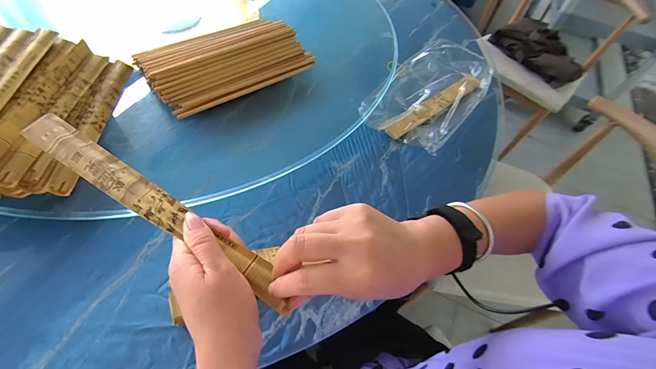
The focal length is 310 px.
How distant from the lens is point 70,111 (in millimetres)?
444

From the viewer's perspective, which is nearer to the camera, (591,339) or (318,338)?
(591,339)

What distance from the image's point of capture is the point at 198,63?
52.1 centimetres

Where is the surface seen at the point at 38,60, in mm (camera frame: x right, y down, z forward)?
(-420, -180, 453)

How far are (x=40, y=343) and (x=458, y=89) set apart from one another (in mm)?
737

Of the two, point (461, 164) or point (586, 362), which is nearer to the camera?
point (586, 362)

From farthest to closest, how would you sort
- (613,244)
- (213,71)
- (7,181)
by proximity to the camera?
(213,71) > (7,181) > (613,244)

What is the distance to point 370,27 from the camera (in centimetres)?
71.5

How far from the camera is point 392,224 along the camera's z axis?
0.251 metres

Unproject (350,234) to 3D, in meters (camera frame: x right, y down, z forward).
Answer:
(0.016, 0.035, 0.221)

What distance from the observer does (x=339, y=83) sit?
2.060 ft

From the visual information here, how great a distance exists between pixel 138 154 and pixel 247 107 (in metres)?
0.192

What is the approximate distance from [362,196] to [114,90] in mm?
432

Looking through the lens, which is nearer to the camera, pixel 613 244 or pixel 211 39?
pixel 613 244

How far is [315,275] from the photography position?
0.695 feet

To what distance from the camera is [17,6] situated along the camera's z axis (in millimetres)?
1303

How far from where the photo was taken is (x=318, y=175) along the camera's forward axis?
1.630 ft

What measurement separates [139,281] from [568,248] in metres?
0.484

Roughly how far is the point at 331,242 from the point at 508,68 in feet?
4.551

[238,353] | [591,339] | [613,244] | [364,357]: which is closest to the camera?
[238,353]

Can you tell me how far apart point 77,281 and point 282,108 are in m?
0.403

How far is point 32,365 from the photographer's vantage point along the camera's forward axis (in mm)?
325

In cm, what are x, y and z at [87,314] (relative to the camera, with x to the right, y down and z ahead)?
(-27.6, 14.9, 35.7)
